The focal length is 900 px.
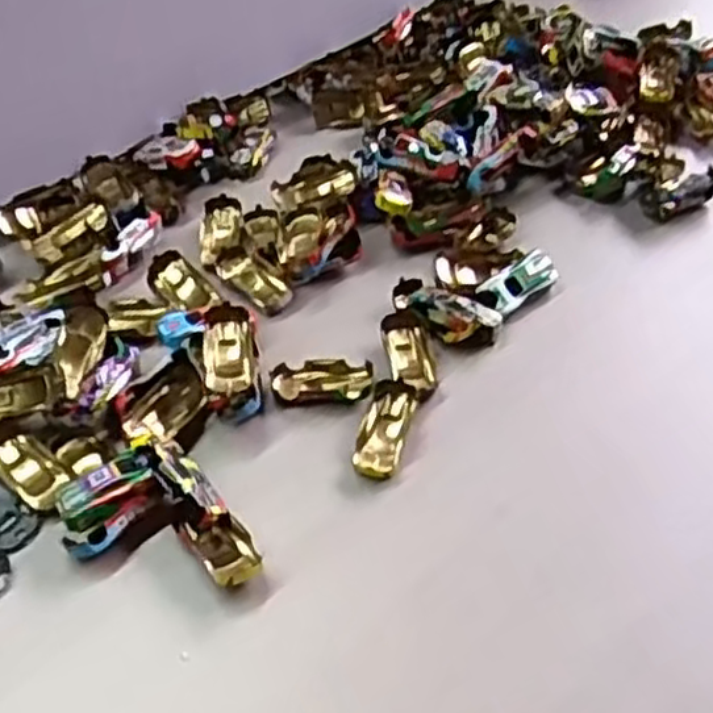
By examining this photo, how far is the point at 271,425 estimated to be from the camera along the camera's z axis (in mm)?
549

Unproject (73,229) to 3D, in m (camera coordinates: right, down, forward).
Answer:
(-0.203, -0.091, 0.655)

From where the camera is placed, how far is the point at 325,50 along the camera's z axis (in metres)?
0.830

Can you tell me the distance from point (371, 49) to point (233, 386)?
44.9cm

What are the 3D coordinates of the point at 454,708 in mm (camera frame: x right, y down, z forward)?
(48, 173, 435)

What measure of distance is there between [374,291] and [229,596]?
24.1 cm

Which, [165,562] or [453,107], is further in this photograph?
[453,107]

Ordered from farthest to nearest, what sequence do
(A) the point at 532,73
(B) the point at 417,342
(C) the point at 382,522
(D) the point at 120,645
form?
(A) the point at 532,73 > (B) the point at 417,342 > (C) the point at 382,522 > (D) the point at 120,645

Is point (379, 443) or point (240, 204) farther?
point (240, 204)

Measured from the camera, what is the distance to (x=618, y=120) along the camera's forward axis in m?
0.727

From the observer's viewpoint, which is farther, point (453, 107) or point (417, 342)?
point (453, 107)

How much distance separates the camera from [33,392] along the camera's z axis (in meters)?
0.539

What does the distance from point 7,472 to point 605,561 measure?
34.1 centimetres

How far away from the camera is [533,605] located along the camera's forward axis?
0.472 meters

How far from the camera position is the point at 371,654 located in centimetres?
45.3

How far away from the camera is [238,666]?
0.441 m

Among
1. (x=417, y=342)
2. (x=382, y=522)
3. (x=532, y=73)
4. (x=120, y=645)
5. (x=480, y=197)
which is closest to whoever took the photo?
(x=120, y=645)

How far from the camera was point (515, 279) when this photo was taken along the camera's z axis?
23.86 inches

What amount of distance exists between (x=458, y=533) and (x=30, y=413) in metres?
0.263

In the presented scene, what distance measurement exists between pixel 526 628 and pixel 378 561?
8.6 centimetres

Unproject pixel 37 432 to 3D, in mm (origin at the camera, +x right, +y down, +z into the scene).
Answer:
(-191, 45, 543)

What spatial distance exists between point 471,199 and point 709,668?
37.4cm

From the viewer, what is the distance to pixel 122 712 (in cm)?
42.5
